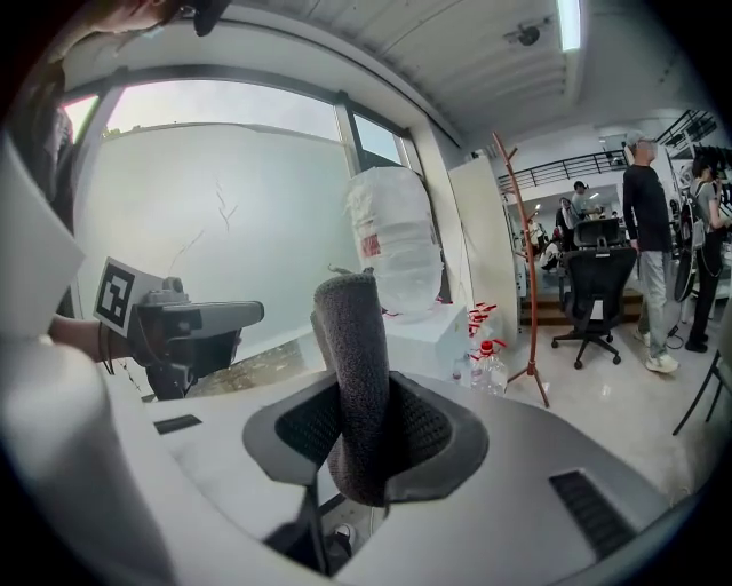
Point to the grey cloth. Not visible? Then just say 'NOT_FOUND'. (356, 379)
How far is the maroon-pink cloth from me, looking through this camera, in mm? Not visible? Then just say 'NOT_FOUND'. NOT_FOUND
